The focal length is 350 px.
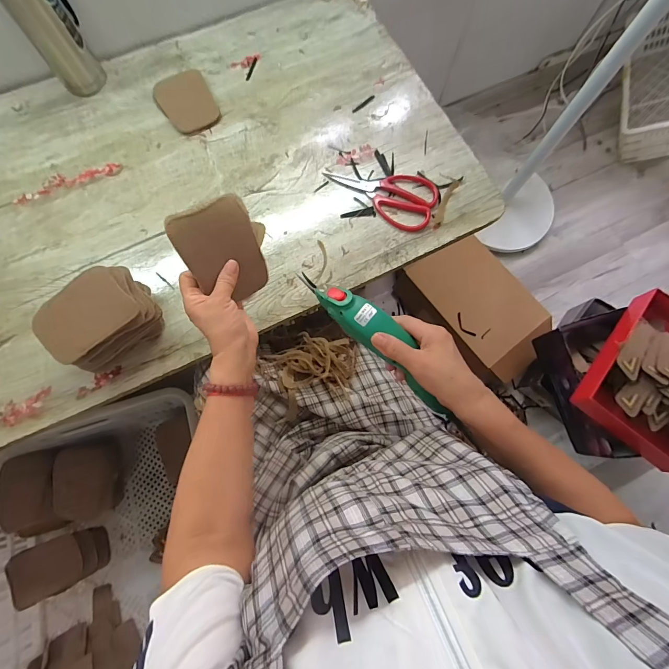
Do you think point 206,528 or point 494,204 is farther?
point 494,204

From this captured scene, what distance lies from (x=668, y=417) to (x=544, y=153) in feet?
2.30

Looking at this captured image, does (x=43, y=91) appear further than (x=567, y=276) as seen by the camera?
No

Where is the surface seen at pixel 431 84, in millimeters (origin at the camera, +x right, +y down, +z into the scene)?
(318, -813, 1137)

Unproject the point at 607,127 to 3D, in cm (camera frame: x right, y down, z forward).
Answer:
(100.1, -75.8, 127.9)

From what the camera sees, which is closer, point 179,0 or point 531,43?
point 179,0

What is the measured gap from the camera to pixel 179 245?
0.39 m

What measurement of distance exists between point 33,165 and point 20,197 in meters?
0.07

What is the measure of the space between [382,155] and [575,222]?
3.255ft

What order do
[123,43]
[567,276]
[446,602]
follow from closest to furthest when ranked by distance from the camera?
[446,602] < [123,43] < [567,276]

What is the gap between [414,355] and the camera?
369mm

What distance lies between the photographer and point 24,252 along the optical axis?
0.55m

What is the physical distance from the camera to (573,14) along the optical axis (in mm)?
1188

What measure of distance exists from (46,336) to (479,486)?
1.673 feet

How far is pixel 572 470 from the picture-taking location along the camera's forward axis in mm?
354

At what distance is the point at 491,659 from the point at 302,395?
0.37m

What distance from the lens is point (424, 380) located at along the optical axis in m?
0.37

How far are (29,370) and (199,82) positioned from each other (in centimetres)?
55.8

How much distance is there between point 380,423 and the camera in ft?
1.72

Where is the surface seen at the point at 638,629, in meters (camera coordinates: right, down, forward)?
(0.160, 0.155, 0.183)

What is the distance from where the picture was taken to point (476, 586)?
21.0 cm

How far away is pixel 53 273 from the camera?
0.54 meters

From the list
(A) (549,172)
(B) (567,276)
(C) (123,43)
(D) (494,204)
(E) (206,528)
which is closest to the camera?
(E) (206,528)
